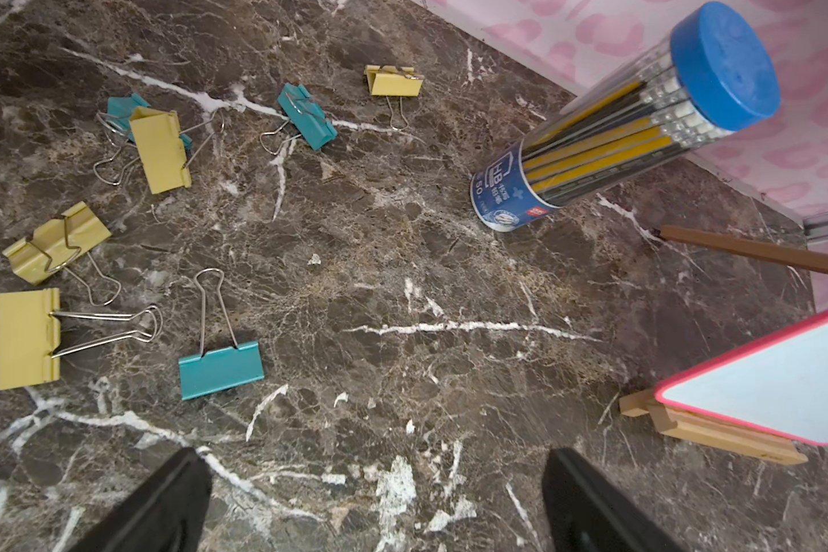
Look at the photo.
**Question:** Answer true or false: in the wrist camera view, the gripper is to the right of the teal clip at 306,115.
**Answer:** True.

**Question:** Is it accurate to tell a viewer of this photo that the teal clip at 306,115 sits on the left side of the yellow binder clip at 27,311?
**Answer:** No.

